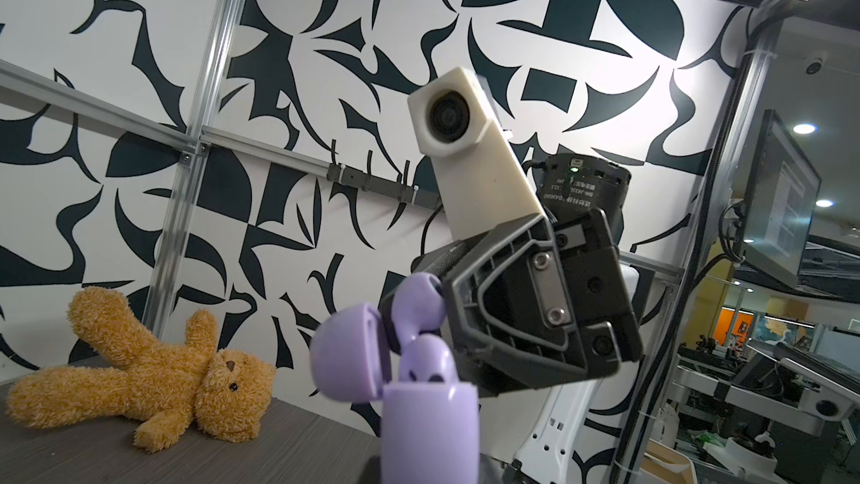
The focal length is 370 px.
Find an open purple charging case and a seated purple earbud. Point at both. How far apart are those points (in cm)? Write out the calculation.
Open purple charging case: pixel (426, 444), depth ≈ 6.7 cm
Seated purple earbud: pixel (426, 361), depth ≈ 7.3 cm
Offset in the image plane ≈ 1.3 cm
Depth offset = 7.3 - 6.7 = 0.6 cm
Distance = sqrt(offset in the image plane^2 + depth offset^2) = sqrt(1.3^2 + 0.6^2) = 1.4 cm
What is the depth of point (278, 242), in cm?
79.7
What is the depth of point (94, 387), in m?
0.491
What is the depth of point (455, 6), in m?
0.739
